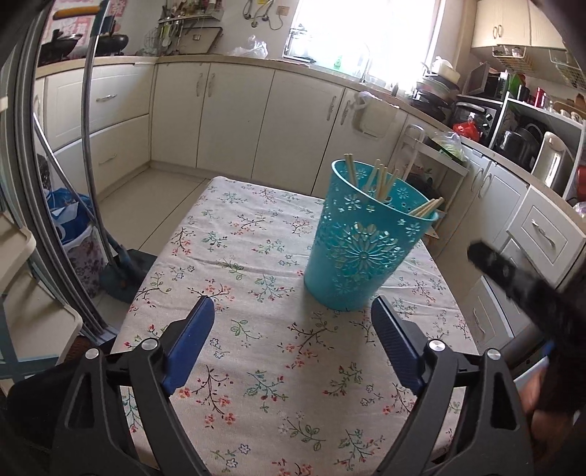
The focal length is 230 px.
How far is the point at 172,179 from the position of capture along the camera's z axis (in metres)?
1.270

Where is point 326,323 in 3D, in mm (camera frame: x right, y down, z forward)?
(42, 104, 258)

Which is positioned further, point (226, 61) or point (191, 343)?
point (226, 61)

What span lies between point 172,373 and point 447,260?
4.208ft

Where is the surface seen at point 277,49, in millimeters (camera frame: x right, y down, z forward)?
(-108, -1395, 1231)

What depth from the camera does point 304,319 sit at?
0.258m

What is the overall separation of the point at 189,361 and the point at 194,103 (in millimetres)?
1368

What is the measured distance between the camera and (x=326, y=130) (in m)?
1.101

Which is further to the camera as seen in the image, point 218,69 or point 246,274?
point 218,69

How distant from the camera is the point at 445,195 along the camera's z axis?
107.0 centimetres

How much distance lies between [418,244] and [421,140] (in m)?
0.676

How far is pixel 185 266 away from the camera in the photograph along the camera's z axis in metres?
0.267

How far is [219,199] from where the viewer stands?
40.4cm

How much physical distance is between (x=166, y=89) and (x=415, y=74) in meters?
1.810

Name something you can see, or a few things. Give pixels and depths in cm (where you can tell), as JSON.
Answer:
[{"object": "teal perforated bin", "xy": [352, 256], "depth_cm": 22.2}, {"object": "floral tablecloth", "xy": [252, 227], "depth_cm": 37.0}, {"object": "blue bag", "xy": [69, 220]}]

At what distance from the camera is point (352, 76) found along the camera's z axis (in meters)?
1.319

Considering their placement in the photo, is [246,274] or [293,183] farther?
[293,183]

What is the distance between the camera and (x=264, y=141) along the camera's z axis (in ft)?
3.855
